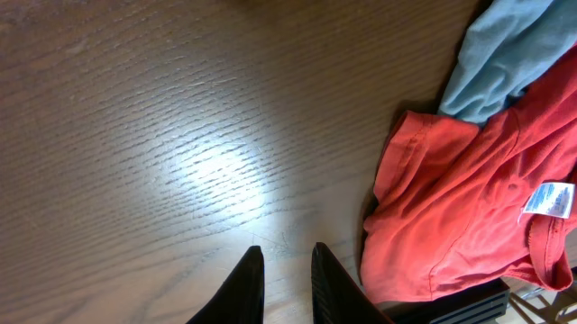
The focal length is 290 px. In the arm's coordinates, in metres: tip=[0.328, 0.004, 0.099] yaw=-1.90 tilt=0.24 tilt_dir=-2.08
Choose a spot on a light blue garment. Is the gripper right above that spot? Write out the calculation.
Light blue garment: pixel (521, 34)
Spot straight below the gripper: (247, 138)
Error right in the image ≈ 0.179 m
Error up in the image ≈ 0.061 m
Image right, in the arm's axes = (cos(yaw), sin(yaw)) = (cos(-1.90), sin(-1.90)) = (-0.323, -0.946)
Image up, in the arm's axes = (-sin(yaw), cos(yaw)) = (0.946, -0.323)
Move = error right × image right + error up × image up = 0.179 × (-0.323, -0.946) + 0.061 × (0.946, -0.323) = (0.000, -0.189) m
Target = tip + move = (0.328, 0.004) + (0.000, -0.189) = (0.328, -0.185) m
Length of the move = √(0.000² + (-0.189)²) = 0.189 m
Lined up (within 0.02 m)? 0.189 ≥ 0.02, so no
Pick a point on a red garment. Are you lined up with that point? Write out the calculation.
Red garment: pixel (462, 174)
Spot straight below the gripper: (247, 138)
Error right in the image ≈ 0.149 m
Error up in the image ≈ -0.030 m
Image right, in the arm's axes = (cos(yaw), sin(yaw)) = (cos(-1.90), sin(-1.90)) = (-0.323, -0.946)
Image up, in the arm's axes = (-sin(yaw), cos(yaw)) = (0.946, -0.323)
Move = error right × image right + error up × image up = 0.149 × (-0.323, -0.946) + (-0.030) × (0.946, -0.323) = (-0.077, -0.131) m
Target = tip + move = (0.328, 0.004) + (-0.077, -0.131) = (0.251, -0.127) m
Length of the move = √((-0.077)² + (-0.131)²) = 0.152 m
Lined up (within 0.02 m)? 0.152 ≥ 0.02, so no
